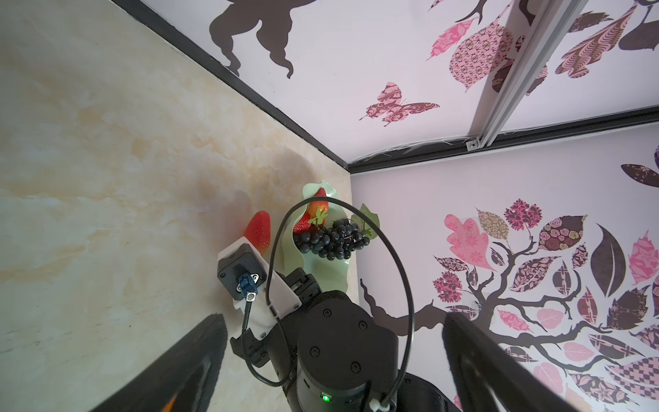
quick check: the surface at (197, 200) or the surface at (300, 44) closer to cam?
The surface at (197, 200).

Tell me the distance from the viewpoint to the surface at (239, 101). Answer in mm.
Around 340 mm.

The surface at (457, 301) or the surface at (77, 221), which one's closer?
The surface at (77, 221).

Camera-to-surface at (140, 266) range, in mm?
Around 202 mm.

